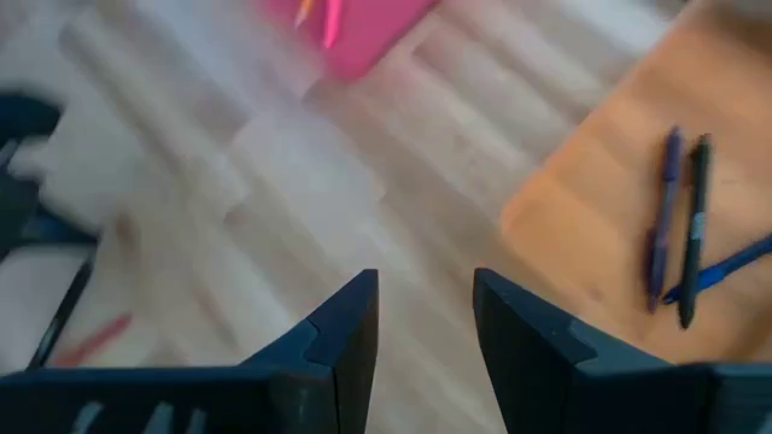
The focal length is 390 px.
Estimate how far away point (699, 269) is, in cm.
27.0
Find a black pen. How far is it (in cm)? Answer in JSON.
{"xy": [701, 157], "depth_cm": 28.6}
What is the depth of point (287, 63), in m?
0.355
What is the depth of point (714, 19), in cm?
30.5
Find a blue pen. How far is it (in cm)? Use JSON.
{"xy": [717, 271], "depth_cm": 27.2}
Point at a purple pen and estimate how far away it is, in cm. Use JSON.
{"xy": [671, 169], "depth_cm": 28.5}
